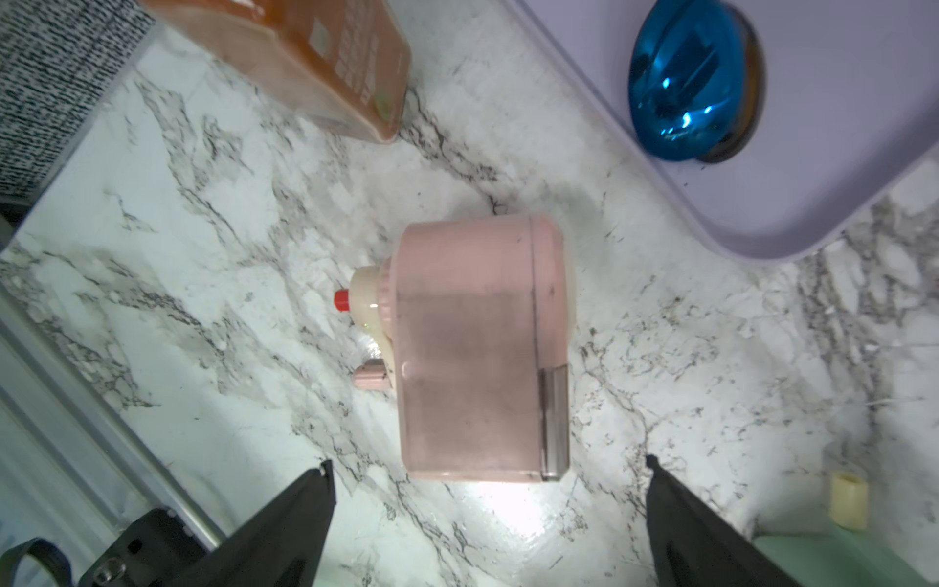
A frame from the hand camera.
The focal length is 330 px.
Operator: Gripper needs to face the jar @ [304, 61]. What's the shift across and up/down in cm? Roughly is fine. Tell me briefly.
Robot: Roughly 5 cm left and 10 cm up.
Operator: Which way is the lilac tray @ [838, 168], left or right of the gripper jaws? Tell me briefly.
Robot: My answer: right.
Operator: Tell me the distance between the camera and the jar @ [304, 61]. Measure in cm. Roughly is fine. Tell me briefly.
Robot: Estimated at 10 cm.
Operator: How far ahead of the fingertips is the lilac tray @ [838, 168], measured along the gripper's pointing direction in cm? Roughly is fine. Tell me briefly.
Robot: Approx. 8 cm.
Operator: Teleop check: in the wrist view, should I jog up or down to line up with the lilac tray @ [838, 168], and how far in cm? Roughly is fine. Tell me briefly.
Robot: The lilac tray @ [838, 168] is 7 cm up.
